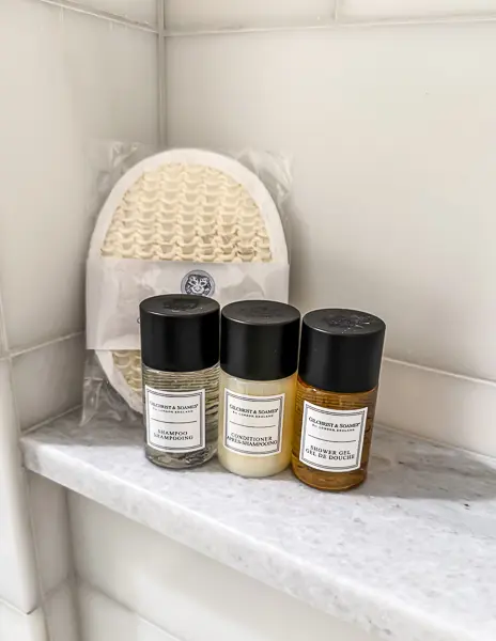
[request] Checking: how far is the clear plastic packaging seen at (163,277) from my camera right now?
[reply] ~19.4 inches.
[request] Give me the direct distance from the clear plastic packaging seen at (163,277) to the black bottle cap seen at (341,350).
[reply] ~4.6 inches.
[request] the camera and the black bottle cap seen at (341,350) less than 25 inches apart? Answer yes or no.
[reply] Yes.
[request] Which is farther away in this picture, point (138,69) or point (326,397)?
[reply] Point (138,69).
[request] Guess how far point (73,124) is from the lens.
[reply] ~18.8 inches.
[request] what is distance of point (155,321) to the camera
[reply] ~17.2 inches.
